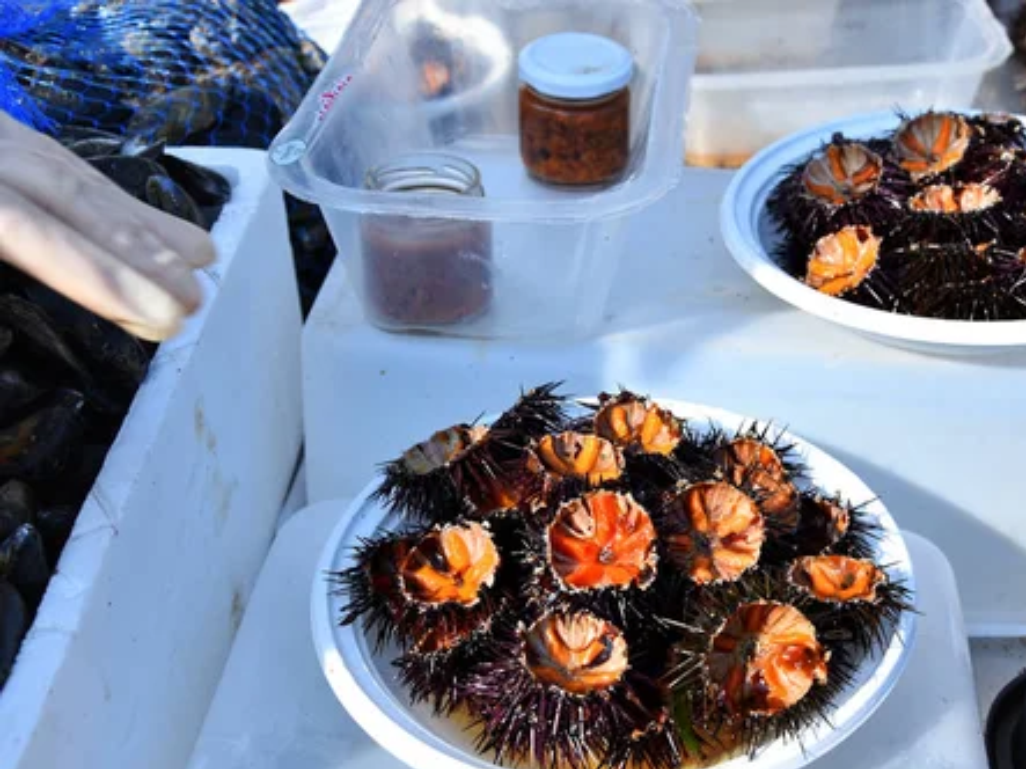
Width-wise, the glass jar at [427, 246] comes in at 6 centimeters.
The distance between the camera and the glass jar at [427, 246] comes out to 91 centimeters.
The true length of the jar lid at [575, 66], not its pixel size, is 5 centimeters.
